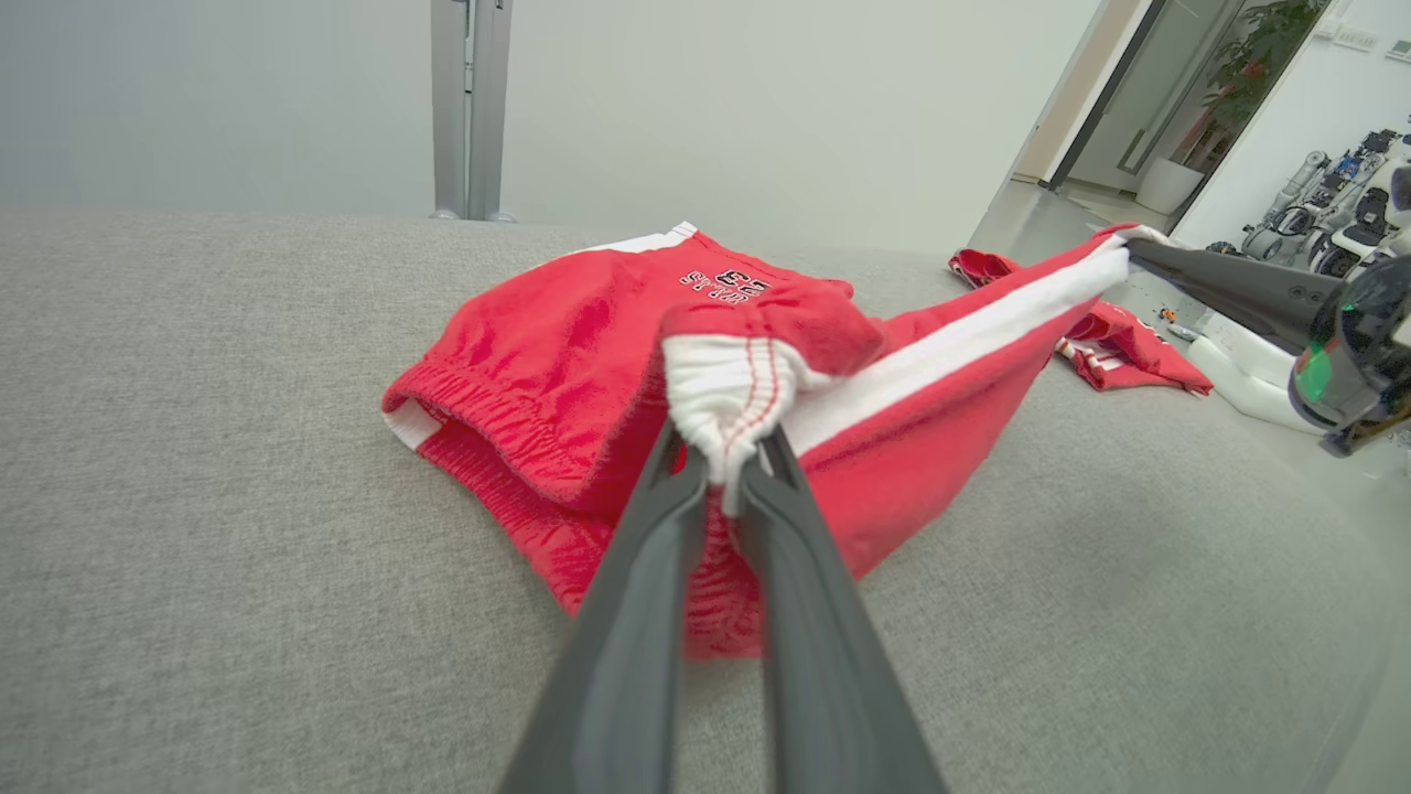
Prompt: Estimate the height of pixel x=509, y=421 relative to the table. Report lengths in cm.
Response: approx. 3.2 cm

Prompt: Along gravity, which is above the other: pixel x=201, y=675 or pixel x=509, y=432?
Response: pixel x=509, y=432

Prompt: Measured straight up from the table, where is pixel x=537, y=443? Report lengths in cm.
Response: approx. 3.2 cm

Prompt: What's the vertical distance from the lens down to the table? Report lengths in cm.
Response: approx. 16.8 cm

